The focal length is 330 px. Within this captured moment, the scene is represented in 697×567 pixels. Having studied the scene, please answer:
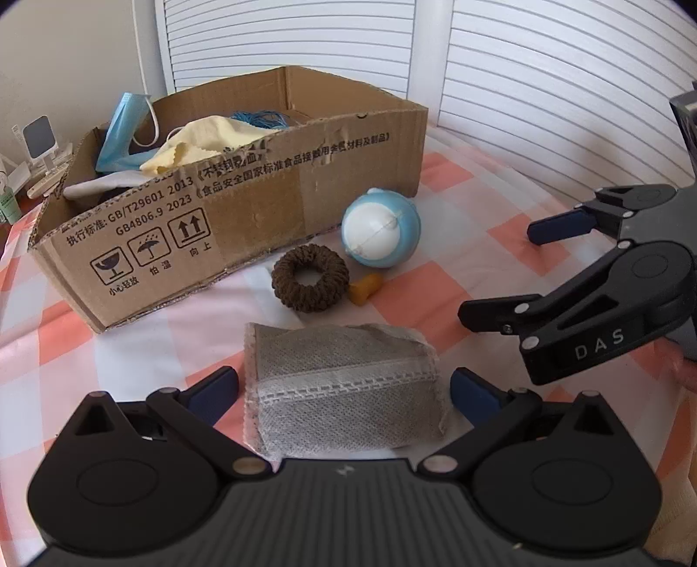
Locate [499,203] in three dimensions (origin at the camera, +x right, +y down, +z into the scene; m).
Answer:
(0.129, -0.073, 0.244)

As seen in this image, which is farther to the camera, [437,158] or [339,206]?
[437,158]

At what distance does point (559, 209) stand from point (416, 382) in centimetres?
23.3

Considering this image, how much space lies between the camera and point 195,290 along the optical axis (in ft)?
0.592

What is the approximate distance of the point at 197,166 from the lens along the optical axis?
13.3 cm

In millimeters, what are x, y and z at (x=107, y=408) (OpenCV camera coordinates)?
(-67, 33, 69)

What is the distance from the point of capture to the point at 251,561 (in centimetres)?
3.4

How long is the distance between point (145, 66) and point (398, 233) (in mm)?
935

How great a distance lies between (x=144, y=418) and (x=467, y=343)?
0.150 meters

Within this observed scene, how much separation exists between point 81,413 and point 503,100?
46.4cm

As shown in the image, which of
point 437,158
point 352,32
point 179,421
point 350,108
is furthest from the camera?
point 352,32

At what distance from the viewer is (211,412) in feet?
0.339

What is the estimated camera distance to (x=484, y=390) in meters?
0.097

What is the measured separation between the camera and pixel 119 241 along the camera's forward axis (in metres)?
0.130

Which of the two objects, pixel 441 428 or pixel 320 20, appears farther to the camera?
pixel 320 20

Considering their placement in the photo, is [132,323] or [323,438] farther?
[132,323]

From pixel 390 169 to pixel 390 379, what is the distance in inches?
5.33

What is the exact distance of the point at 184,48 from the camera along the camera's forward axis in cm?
56.9

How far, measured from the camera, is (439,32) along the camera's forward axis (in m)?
0.299

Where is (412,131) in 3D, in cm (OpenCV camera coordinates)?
(4.3, -10.2, 18.7)

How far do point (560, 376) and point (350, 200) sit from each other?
0.512 ft

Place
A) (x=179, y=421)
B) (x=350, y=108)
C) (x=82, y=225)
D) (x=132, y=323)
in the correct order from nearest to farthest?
(x=179, y=421), (x=82, y=225), (x=132, y=323), (x=350, y=108)

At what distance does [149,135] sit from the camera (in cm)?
28.4
